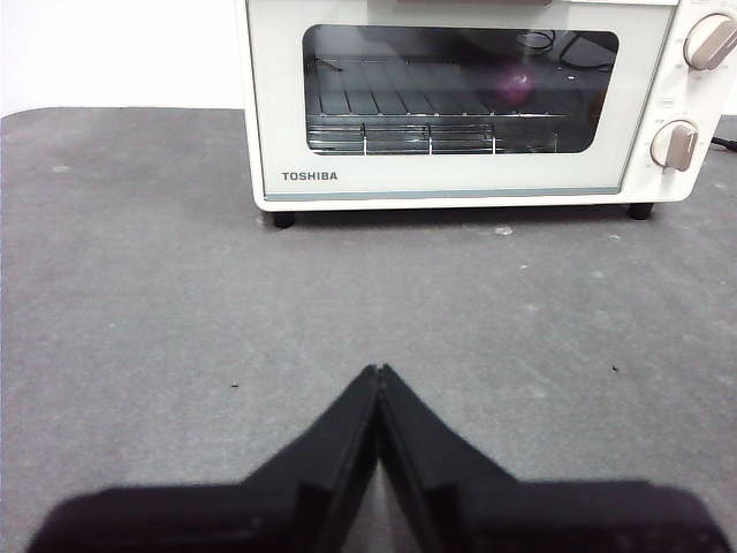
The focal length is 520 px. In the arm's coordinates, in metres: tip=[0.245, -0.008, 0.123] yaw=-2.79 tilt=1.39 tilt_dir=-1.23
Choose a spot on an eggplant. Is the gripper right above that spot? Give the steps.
Eggplant: pixel (515, 83)
Going straight down, the gripper lands: below the image
Error right in the image ≈ 0.098 m
Error up in the image ≈ 0.308 m
Image right, in the arm's axes = (cos(yaw), sin(yaw)) = (cos(-2.79), sin(-2.79)) = (-0.939, -0.344)
Image up, in the arm's axes = (-sin(yaw), cos(yaw)) = (0.344, -0.939)
Move = error right × image right + error up × image up = 0.098 × (-0.939, -0.344) + 0.308 × (0.344, -0.939) = (0.014, -0.323) m
Goal = tip + move = (0.245, -0.008) + (0.014, -0.323) = (0.259, -0.331) m
Distance to move = √(0.014² + (-0.323)²) = 0.323 m
Lined up (within 0.02 m)? 0.323 ≥ 0.02, so no
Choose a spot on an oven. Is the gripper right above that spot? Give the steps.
Oven: pixel (484, 103)
Going straight down, the gripper lands: below the image
Error right in the image ≈ 0.078 m
Error up in the image ≈ 0.307 m
Image right, in the arm's axes = (cos(yaw), sin(yaw)) = (cos(-2.79), sin(-2.79)) = (-0.939, -0.344)
Image up, in the arm's axes = (-sin(yaw), cos(yaw)) = (0.344, -0.939)
Move = error right × image right + error up × image up = 0.078 × (-0.939, -0.344) + 0.307 × (0.344, -0.939) = (0.032, -0.315) m
Goal = tip + move = (0.245, -0.008) + (0.032, -0.315) = (0.277, -0.323) m
Distance to move = √(0.032² + (-0.315)²) = 0.317 m
Lined up (within 0.02 m)? 0.317 ≥ 0.02, so no
